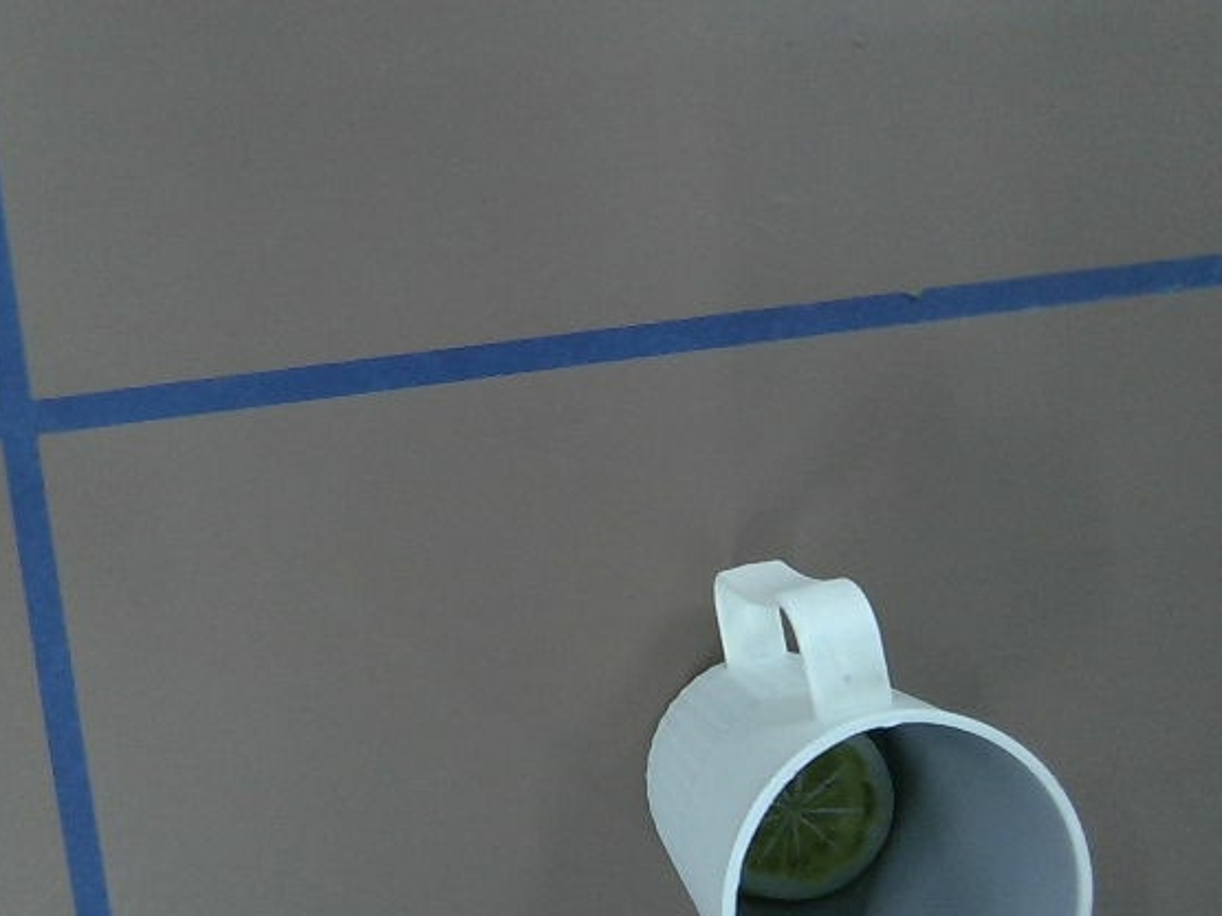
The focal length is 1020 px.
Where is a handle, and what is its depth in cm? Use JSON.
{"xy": [833, 622], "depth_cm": 22.8}
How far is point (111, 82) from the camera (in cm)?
29.0
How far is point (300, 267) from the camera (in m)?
0.297
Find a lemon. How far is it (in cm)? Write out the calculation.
Location: (822, 831)
Endpoints: (757, 895), (884, 767)
Size in the image = sqrt((884 - 757)**2 + (895 - 767)**2) = 180 px
Actual size ~ 5.3 cm
Distance = focal length * actual size / size in the image = 1020 * 5.3 / 180 = 30.0 cm
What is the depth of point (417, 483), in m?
0.303
